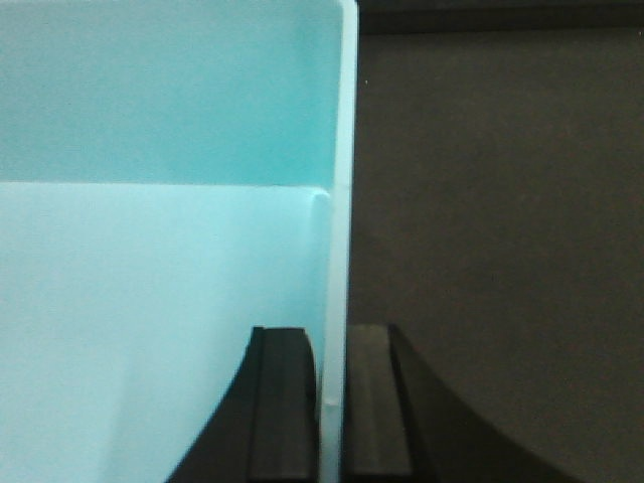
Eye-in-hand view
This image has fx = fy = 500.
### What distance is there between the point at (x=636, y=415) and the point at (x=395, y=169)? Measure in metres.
0.356

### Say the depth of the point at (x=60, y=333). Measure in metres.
0.211

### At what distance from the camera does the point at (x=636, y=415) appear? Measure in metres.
0.435

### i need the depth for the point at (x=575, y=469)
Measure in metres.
0.414

